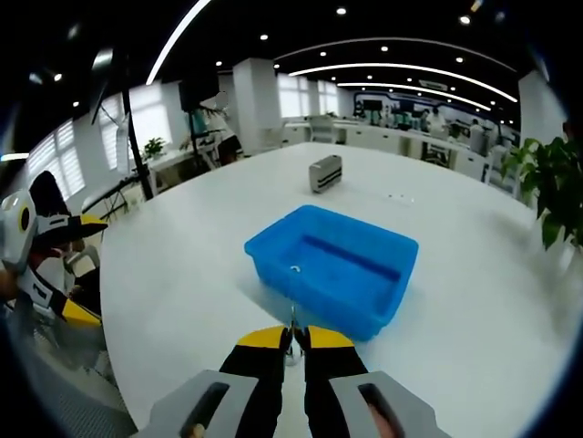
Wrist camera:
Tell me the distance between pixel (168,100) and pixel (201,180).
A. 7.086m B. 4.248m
B.
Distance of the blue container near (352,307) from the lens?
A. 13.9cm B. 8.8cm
A.
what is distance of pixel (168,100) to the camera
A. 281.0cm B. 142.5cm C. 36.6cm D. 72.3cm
A.
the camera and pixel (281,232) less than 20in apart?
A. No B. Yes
B.
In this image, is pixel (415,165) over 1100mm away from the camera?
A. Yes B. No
B.
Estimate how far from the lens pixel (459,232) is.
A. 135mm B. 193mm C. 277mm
C.
